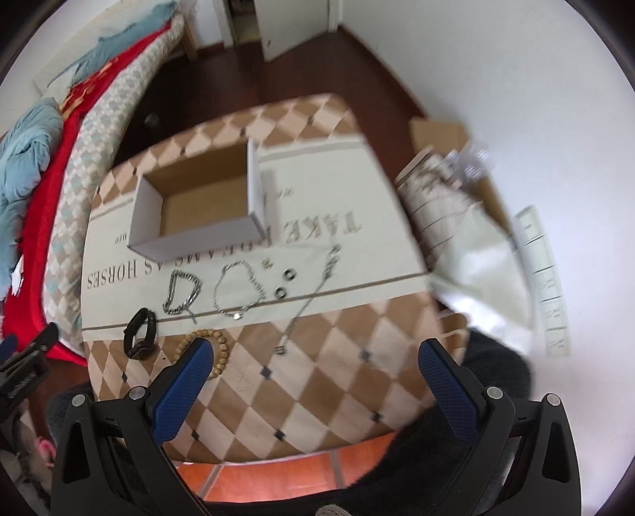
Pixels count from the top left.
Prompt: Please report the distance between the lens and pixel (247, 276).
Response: 303 millimetres.

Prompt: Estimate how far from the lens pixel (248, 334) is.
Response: 284 millimetres.

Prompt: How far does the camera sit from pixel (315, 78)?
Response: 1053 millimetres.

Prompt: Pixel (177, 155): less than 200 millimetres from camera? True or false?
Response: False.

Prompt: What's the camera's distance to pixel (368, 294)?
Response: 295 millimetres.

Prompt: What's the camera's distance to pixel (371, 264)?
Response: 305 millimetres.

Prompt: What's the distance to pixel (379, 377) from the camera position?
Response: 268 millimetres.

